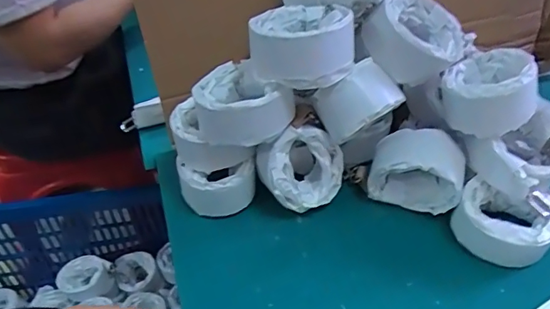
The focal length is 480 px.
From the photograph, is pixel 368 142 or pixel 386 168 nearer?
pixel 386 168

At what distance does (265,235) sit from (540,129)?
1.083ft

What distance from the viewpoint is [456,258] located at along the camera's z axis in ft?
1.68

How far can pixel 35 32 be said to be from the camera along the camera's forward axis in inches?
28.78

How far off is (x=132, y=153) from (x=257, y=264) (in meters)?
0.56

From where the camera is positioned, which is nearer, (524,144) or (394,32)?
(394,32)

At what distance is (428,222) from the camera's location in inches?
21.27

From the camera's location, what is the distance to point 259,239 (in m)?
0.55

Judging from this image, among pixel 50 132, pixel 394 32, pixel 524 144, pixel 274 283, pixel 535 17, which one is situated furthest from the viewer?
pixel 50 132

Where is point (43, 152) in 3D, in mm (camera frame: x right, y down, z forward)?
(-468, -3, 987)

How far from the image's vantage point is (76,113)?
0.93 metres

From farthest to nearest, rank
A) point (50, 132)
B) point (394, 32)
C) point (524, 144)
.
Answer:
point (50, 132) → point (524, 144) → point (394, 32)

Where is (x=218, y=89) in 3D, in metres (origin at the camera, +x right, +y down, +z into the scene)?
(-0.058, -0.067, 0.499)

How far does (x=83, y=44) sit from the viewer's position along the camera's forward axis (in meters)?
0.82

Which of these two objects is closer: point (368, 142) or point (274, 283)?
point (274, 283)

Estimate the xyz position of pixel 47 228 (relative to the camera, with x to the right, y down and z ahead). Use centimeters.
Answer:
(-50.0, 16.3, 107.7)

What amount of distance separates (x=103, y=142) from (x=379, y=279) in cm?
68.9

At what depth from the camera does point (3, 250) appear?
1.09 metres

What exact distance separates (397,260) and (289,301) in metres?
0.12

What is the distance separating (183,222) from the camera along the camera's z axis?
632 millimetres

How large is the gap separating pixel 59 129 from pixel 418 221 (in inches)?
28.21

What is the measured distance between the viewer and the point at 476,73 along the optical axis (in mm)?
525

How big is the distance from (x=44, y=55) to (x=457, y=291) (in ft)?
2.34
